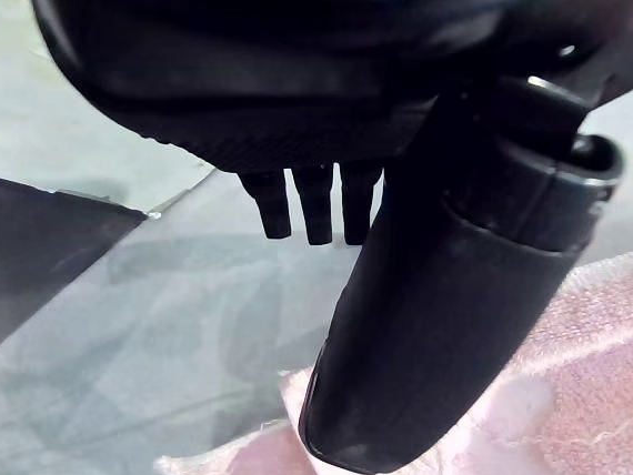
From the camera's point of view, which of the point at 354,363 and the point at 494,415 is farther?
the point at 494,415

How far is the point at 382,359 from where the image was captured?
58 millimetres

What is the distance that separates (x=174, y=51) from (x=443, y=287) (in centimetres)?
4.8

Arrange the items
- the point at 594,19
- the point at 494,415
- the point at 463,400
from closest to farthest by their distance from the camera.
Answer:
the point at 594,19, the point at 463,400, the point at 494,415

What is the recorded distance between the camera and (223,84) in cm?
5.0

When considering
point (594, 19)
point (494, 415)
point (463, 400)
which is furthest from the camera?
point (494, 415)

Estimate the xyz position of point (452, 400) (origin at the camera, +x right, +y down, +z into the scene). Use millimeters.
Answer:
(25, 30, 58)

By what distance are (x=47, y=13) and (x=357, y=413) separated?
0.255ft

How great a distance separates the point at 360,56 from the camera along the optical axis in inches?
1.76

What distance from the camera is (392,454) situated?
0.068m

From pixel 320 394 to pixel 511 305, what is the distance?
1.82 inches

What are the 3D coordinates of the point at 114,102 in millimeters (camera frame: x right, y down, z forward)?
(-30, -20, 54)

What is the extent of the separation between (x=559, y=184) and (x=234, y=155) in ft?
0.192

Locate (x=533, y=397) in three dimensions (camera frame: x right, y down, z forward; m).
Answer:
(0.083, 0.062, 0.118)

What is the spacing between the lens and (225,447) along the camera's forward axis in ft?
0.584

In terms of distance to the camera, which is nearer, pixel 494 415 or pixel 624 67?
pixel 624 67

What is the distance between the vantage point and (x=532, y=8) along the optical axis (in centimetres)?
3.8

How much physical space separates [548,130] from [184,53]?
0.154 feet

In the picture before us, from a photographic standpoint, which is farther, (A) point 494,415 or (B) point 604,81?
(A) point 494,415

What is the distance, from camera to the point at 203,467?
18.1 cm

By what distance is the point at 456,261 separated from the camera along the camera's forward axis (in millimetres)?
46

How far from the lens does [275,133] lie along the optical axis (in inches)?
2.49
